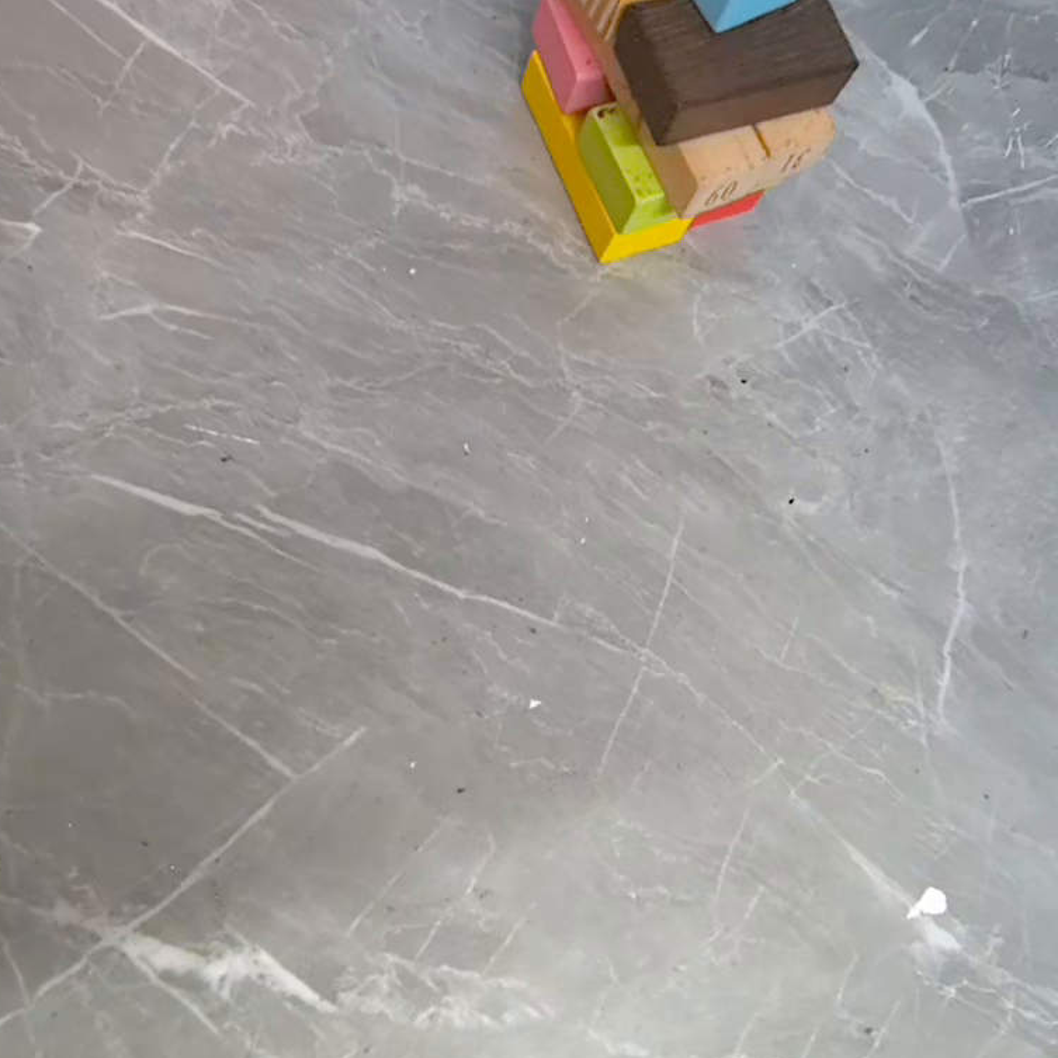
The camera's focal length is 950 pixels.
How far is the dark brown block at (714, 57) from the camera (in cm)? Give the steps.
True size ≈ 6.3 cm
Opposite edges: (622, 81), (840, 26)
Apparent size = √((840 - 622)² + (81 - 26)²) = 225 px
Depth = focal length · true size / apparent size = 950 · 6.3 / 225 = 26.6 cm
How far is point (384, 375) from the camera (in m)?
0.27
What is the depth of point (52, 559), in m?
0.23
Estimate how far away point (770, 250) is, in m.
0.31
